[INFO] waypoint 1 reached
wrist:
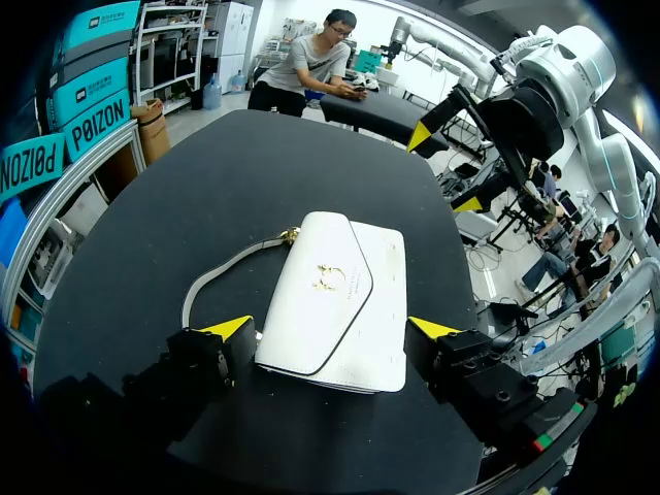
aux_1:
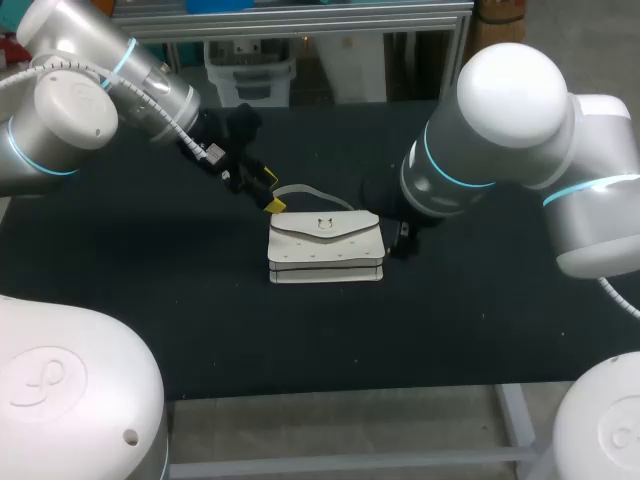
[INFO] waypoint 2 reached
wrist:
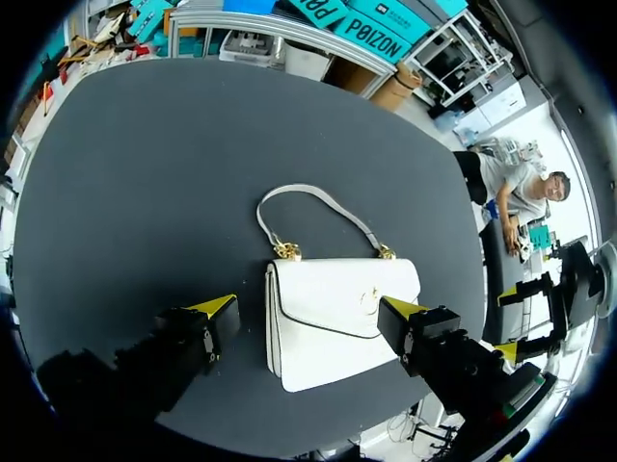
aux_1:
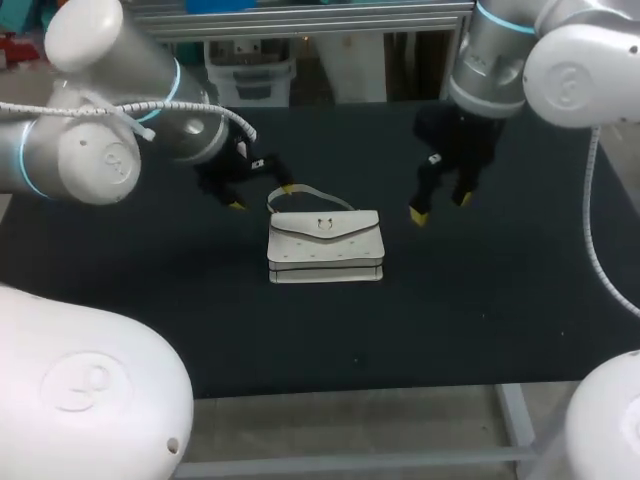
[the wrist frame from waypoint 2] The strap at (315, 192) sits 27.6 centimeters from the camera.
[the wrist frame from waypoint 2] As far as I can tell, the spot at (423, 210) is 38.4 centimeters from the camera.
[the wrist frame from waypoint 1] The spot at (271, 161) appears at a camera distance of 42.5 centimeters.
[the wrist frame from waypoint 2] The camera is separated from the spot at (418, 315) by 7.7 centimeters.
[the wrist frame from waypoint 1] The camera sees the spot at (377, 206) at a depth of 40.3 centimeters.
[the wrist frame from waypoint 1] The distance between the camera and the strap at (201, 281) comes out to 22.9 centimeters.
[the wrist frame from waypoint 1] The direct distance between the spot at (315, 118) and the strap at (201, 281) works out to 324.9 centimeters.
